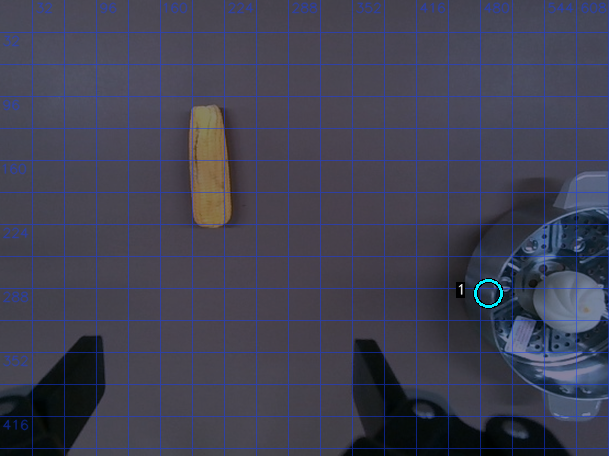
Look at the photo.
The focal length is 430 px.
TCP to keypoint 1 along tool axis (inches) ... 12.8
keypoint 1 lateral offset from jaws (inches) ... right by 11.2
